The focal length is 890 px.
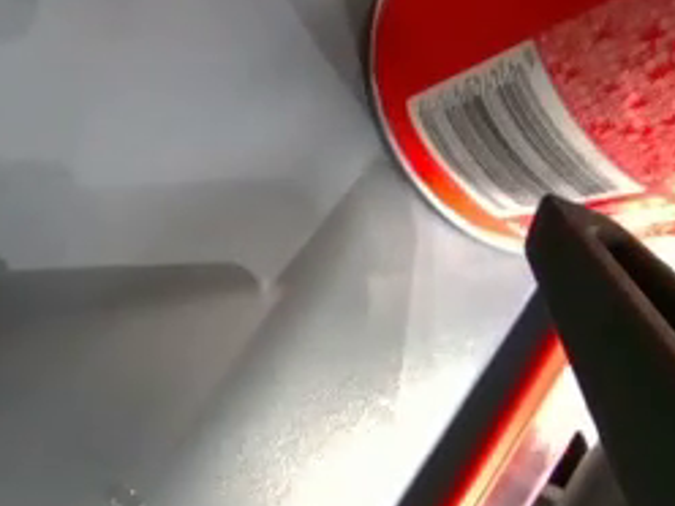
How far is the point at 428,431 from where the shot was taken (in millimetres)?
163

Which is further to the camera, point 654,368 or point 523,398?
point 523,398

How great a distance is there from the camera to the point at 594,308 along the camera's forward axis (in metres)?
0.121

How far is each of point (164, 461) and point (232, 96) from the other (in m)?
0.062

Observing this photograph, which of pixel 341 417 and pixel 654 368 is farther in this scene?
pixel 341 417

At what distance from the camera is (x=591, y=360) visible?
0.122 meters

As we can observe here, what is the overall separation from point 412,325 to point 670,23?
0.067 m

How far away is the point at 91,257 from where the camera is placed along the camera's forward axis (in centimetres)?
14.1

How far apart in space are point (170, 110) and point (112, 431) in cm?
5.4

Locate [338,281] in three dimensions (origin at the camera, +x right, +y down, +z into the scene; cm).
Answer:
(0.0, 0.5, 15.8)

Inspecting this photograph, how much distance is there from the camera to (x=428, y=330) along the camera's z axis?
0.165 meters

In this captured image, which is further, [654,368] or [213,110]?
[213,110]

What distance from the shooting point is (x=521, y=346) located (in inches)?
6.78

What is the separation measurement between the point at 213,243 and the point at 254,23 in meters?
0.039

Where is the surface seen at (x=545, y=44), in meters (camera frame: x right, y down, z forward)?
(0.027, -0.028, 0.131)

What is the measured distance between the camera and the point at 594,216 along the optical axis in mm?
130

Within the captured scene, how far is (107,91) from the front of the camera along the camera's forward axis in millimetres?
145

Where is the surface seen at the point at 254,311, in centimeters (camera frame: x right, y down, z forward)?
(-1.4, 1.0, 15.1)

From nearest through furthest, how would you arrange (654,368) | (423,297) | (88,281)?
(654,368)
(88,281)
(423,297)

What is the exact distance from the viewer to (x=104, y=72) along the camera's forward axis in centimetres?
14.5

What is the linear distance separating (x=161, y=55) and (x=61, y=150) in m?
0.024

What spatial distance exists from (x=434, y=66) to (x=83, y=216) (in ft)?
0.201

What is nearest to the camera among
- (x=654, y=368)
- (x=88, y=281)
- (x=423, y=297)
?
(x=654, y=368)
